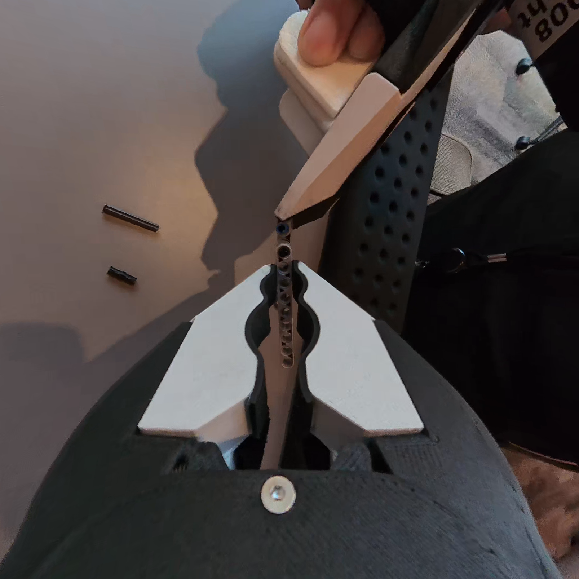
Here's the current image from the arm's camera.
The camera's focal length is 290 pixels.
1. What's the straight distance from the grey beam at (286, 315) over to the black sleeve at (540, 246) in m?
0.259
2. What's the straight distance from the spot at pixel (118, 66) over to the spot at pixel (310, 537) in m?
0.236
3. What's the straight distance from the spot at pixel (254, 193) over to the spot at pixel (181, 124) in m?
0.064
4. What's the straight distance from the spot at pixel (86, 161) over to the spot at pixel (485, 377) in m?
0.372
5. is the camera less than 0.07 meters away from the grey beam at (286, 315)
Reply YES or NO.
NO
6. Say which is nearer to the lens: the spot at pixel (254, 193) or the black sleeve at (540, 246).
spot at pixel (254, 193)
7. Could you figure out which of the spot at pixel (485, 377) and the spot at pixel (86, 161) is farther away?
spot at pixel (485, 377)
8. Please report the distance between the lens and the spot at pixel (310, 537). In m, please.
0.045
